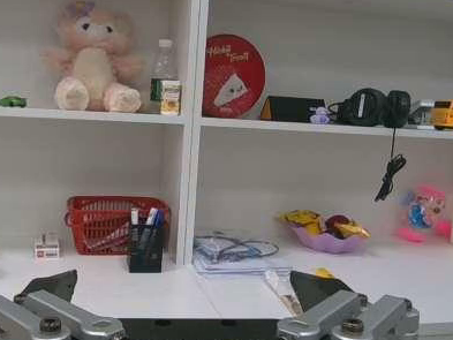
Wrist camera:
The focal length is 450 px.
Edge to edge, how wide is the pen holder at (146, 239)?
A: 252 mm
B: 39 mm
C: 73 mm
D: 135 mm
C: 73 mm
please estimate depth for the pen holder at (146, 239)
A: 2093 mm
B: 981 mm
B: 981 mm
